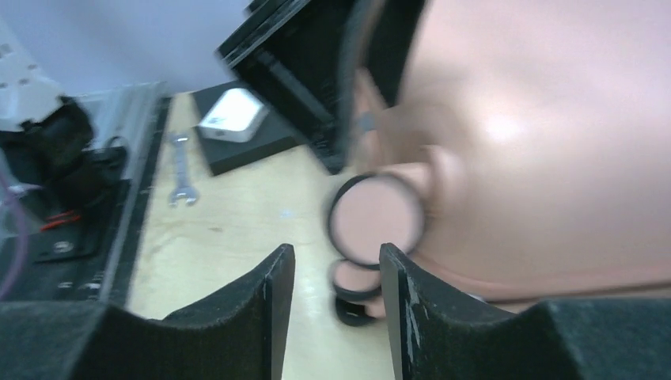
Q: what is distance of pixel [283, 291] to the camera
[centimetres] Return JSON.
A: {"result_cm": 12.8}
Q: What depth would a depth sensor at the camera report for pixel [631, 157] in centimetres? Return JSON.
A: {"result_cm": 18.9}
Q: Give me the range from the camera to pixel [421, 313]. [centimetres] Return JSON.
A: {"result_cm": 8.5}
Q: Assess if pixel [283, 179] is at a larger distance from the camera than pixel [28, 94]. Return JSON.
A: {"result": true}
